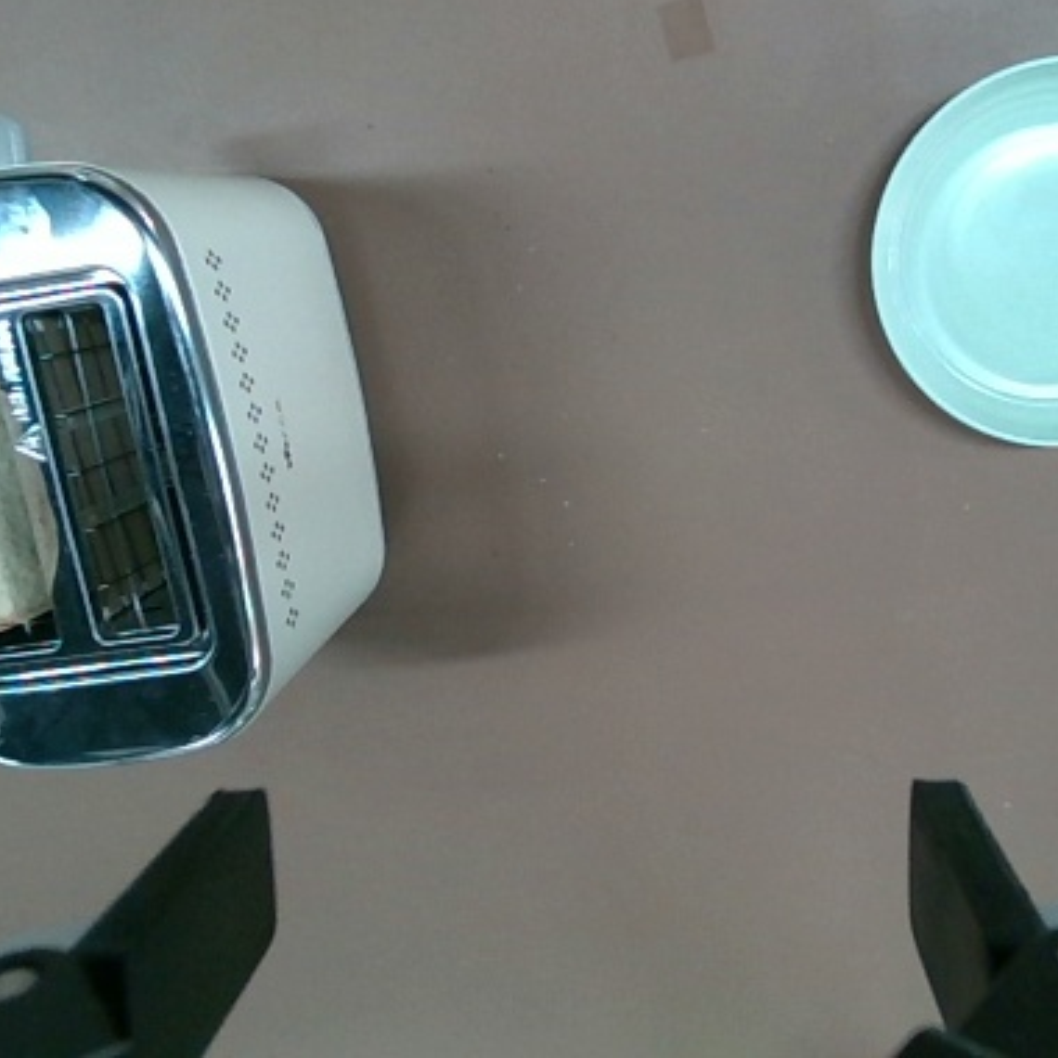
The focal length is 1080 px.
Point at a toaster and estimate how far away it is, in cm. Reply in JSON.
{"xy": [151, 318], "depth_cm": 41.6}
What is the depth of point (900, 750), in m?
0.626
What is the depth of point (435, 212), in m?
0.584
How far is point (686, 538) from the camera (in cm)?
61.0
